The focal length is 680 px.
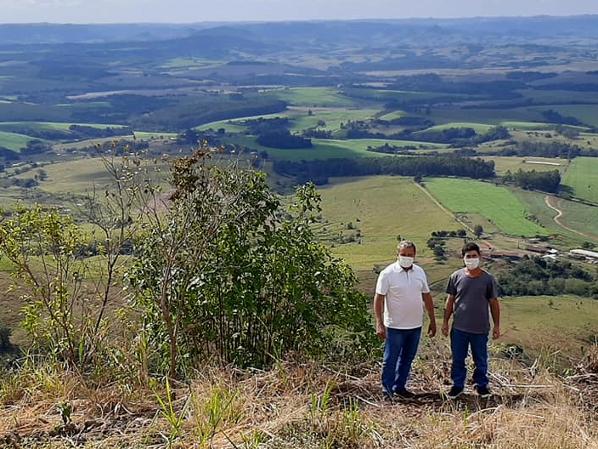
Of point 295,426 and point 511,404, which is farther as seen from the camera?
point 511,404

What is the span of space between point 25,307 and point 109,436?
471cm

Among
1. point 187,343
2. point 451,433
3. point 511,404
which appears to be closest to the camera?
point 451,433

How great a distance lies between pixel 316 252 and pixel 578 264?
67359mm

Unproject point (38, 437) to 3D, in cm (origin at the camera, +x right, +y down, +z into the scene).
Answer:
(-224, 183, 580)

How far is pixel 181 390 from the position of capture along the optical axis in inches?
267

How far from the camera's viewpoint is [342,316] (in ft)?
30.9

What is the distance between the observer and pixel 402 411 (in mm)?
6305

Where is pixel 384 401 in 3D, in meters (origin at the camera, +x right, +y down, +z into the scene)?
(0.83, 1.73, 6.66)

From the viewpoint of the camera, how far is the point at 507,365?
26.0 feet

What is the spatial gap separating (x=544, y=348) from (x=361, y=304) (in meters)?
2.61

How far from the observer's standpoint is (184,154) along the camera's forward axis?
27.2 ft

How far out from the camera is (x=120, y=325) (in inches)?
364

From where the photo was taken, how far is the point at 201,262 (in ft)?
27.7

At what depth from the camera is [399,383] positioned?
7050 mm

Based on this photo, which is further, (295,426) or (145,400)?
(145,400)

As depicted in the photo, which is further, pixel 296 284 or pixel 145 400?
pixel 296 284

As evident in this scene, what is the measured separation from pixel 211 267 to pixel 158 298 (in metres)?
0.81

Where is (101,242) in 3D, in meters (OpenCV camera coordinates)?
(-3.03, 0.28, 10.35)

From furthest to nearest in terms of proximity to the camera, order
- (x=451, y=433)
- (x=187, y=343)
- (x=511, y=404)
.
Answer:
(x=187, y=343) → (x=511, y=404) → (x=451, y=433)

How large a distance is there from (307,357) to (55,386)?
2627mm

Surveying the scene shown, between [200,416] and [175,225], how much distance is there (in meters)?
3.20

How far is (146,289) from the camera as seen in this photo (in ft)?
28.5
